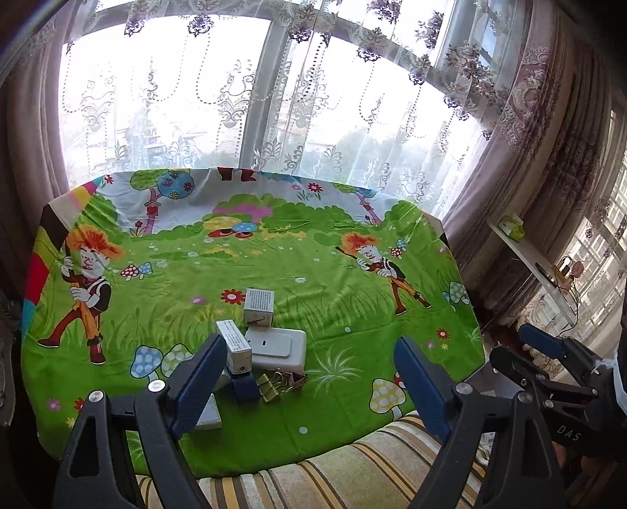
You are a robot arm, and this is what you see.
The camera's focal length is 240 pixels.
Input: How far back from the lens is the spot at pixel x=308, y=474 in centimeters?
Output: 17.4
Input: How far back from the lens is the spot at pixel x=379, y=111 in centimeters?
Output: 62.2
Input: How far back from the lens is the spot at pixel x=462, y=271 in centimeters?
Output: 121.9
